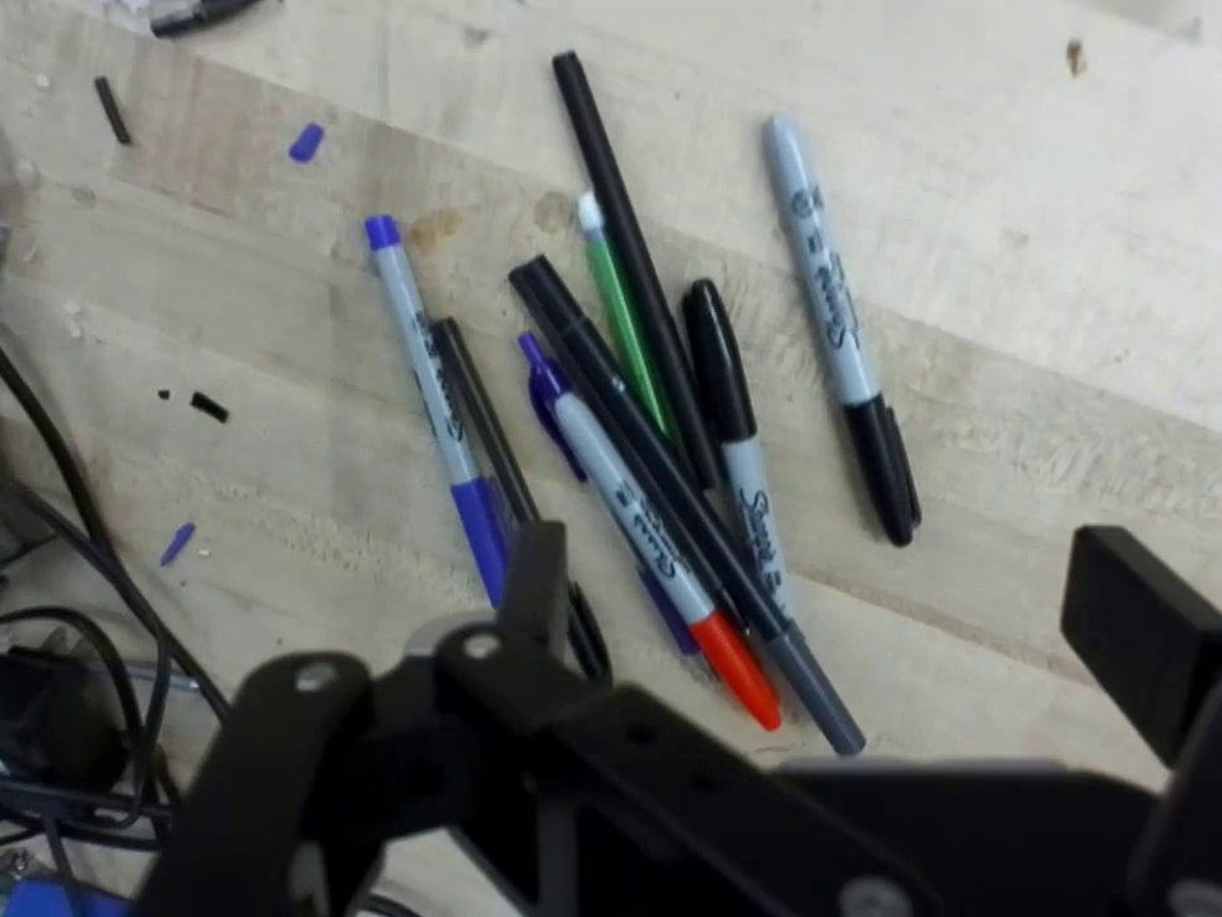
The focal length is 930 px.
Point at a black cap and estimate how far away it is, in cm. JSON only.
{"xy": [721, 377], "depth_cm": 28.7}
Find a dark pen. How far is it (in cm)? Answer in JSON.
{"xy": [584, 638], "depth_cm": 32.9}
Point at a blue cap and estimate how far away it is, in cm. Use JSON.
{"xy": [381, 224], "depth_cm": 29.1}
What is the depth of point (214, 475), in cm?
34.2
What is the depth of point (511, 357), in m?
0.308
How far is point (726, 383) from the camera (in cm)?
28.7
